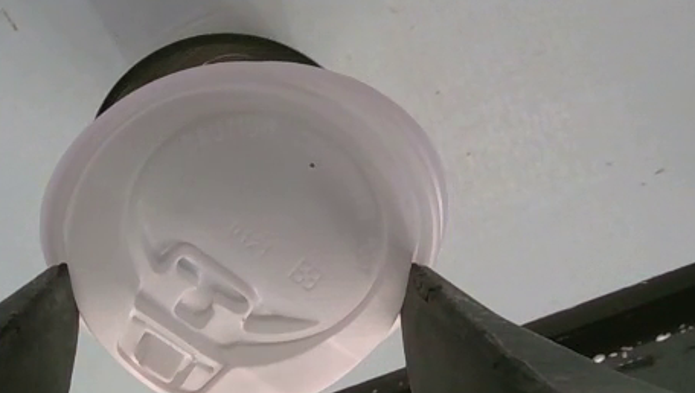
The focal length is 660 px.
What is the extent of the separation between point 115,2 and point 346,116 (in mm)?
171

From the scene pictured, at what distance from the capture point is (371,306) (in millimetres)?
149

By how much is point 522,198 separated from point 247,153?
0.21 m

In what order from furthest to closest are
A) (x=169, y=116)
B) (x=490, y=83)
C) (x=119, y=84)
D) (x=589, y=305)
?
(x=589, y=305) > (x=490, y=83) > (x=119, y=84) > (x=169, y=116)

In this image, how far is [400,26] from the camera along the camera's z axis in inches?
11.28

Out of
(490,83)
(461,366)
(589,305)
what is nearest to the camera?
(461,366)

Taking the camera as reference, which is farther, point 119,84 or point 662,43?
point 662,43

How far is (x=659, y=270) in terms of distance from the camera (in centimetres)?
35.2

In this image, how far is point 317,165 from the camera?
0.14m

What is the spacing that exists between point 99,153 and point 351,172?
0.05m

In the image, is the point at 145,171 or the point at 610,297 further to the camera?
the point at 610,297

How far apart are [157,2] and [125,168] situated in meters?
0.15

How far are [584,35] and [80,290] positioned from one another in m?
0.24

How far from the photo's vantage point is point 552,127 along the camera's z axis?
0.31m

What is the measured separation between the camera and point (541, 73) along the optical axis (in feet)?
1.00

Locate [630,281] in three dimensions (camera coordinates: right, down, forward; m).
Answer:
(0.139, 0.043, 0.352)

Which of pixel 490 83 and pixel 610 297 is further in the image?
pixel 610 297

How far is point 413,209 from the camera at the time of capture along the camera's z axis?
0.15 m

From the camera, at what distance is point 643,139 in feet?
1.06

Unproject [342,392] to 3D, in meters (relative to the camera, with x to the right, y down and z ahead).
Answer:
(-0.004, 0.106, 0.358)

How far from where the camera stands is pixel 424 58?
29.3 cm

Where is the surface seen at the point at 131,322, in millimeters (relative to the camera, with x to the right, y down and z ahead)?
(-49, 29, 143)

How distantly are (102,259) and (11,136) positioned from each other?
0.17m
